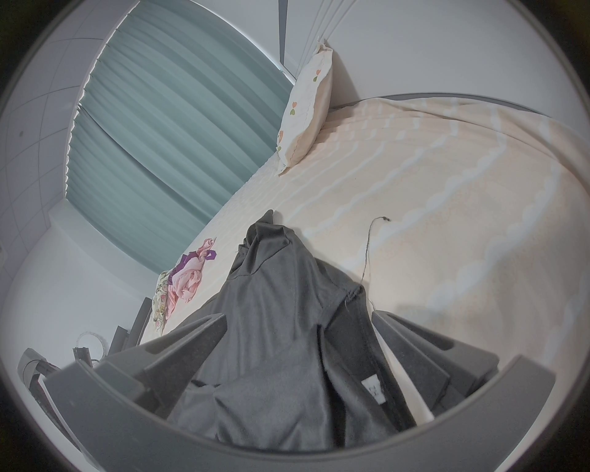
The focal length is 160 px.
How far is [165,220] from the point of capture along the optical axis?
159.9cm

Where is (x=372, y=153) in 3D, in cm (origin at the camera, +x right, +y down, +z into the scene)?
(13.5, -14.3, 23.9)

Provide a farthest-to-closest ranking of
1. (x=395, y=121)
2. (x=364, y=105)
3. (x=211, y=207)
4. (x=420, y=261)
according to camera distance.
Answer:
(x=211, y=207), (x=364, y=105), (x=395, y=121), (x=420, y=261)

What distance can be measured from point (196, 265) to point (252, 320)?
0.47 meters

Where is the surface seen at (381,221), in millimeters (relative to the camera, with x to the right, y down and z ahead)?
(92, -16, 155)

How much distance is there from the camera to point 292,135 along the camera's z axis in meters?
0.45

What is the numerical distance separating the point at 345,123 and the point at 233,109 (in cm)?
120.7

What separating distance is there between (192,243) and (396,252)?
1.64 meters

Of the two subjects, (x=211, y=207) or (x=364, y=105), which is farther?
(x=211, y=207)

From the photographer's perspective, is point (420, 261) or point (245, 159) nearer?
point (420, 261)

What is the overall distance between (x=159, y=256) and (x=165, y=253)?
0.546 feet

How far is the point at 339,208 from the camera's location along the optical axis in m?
0.22

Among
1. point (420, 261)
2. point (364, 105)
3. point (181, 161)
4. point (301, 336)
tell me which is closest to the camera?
point (420, 261)

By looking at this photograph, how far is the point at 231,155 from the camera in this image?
1.33m

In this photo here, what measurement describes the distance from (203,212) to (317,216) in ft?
5.82

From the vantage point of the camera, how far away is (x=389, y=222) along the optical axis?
0.480 ft

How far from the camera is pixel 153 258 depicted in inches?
75.55

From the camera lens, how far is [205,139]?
1.20 m

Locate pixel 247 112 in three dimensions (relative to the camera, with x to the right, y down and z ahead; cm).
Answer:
(-40.0, -106.5, 112.4)

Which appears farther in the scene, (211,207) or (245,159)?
(211,207)

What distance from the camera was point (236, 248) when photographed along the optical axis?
0.40 metres

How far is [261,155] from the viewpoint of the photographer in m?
1.37

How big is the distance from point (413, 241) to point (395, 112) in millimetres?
316
